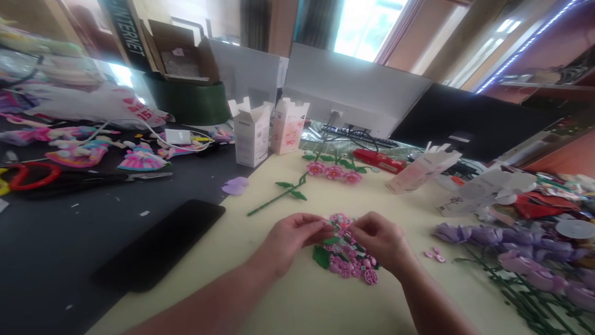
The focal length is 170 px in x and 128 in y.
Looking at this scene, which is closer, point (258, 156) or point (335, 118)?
point (258, 156)

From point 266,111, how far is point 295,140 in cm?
20.0

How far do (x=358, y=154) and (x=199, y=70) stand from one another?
2.490 feet

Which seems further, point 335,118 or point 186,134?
point 335,118

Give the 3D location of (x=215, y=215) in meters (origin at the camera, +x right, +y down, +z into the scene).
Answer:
(-0.159, 0.125, 0.348)

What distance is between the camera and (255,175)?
468 mm

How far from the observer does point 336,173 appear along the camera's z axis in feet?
1.623

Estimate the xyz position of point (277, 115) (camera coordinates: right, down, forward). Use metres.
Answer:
(-0.055, -0.200, 0.494)

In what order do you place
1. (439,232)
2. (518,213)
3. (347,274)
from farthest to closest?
(518,213), (439,232), (347,274)

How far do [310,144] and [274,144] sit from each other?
0.609ft

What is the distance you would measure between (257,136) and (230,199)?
0.206m

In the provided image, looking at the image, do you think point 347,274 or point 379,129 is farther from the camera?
point 379,129

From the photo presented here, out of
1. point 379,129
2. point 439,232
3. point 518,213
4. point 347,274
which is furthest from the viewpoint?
point 379,129

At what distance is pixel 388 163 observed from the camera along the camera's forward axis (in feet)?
1.959

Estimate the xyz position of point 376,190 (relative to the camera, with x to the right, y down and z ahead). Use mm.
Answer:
(255, 97, 502)

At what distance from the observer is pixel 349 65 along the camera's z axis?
1.966 feet

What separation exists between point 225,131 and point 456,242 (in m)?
0.779

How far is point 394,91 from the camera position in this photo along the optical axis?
0.600m

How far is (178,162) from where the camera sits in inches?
19.27

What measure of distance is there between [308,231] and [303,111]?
0.434 m

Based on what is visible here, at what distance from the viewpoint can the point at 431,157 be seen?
0.391 m

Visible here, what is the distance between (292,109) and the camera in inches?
18.64

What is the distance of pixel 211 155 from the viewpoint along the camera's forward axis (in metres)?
0.549
